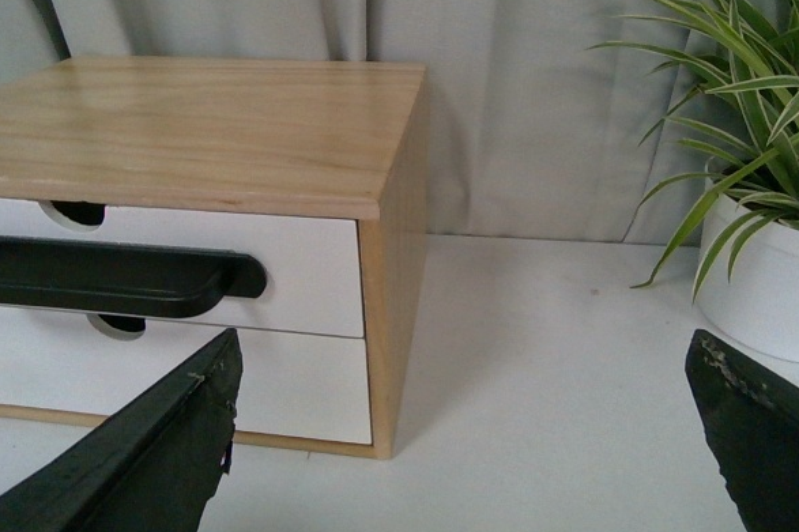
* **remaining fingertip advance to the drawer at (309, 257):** 0.163m
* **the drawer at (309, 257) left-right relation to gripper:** left
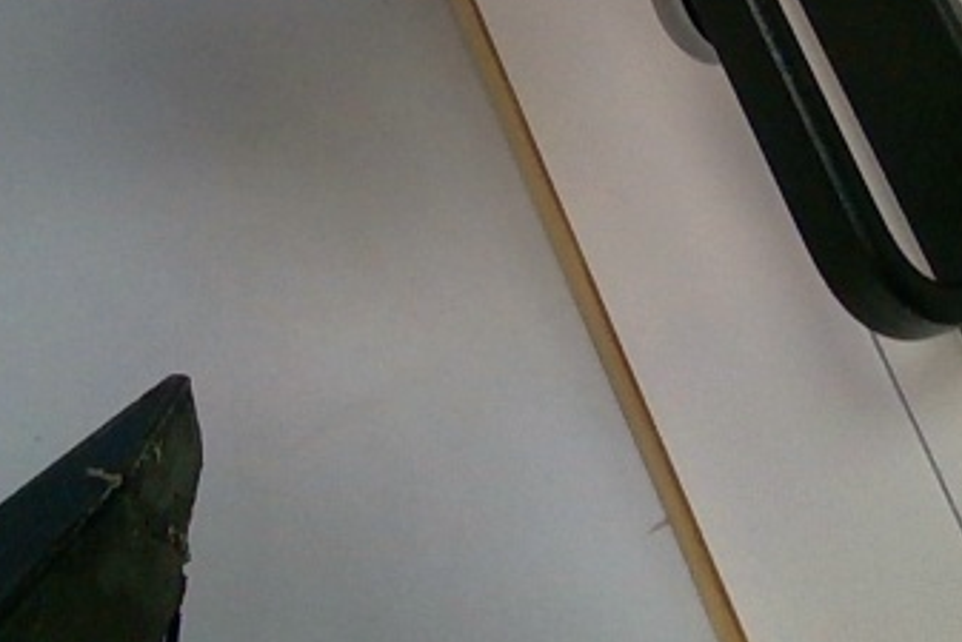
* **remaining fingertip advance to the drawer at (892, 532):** 0.089m
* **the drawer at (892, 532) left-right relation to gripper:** right
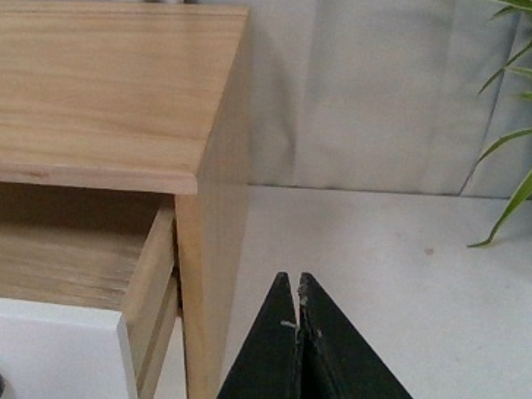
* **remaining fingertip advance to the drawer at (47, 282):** 0.163m
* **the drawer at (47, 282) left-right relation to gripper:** left
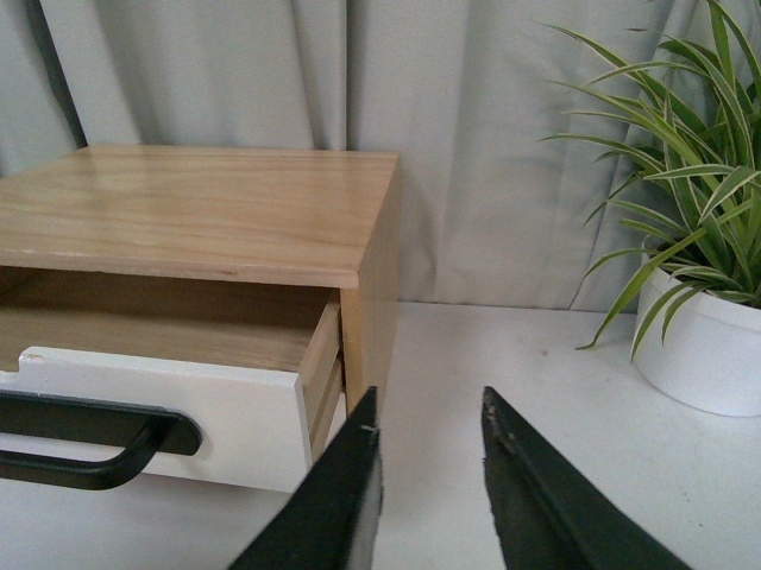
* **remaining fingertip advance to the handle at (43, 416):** 0.096m
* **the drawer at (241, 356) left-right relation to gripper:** left
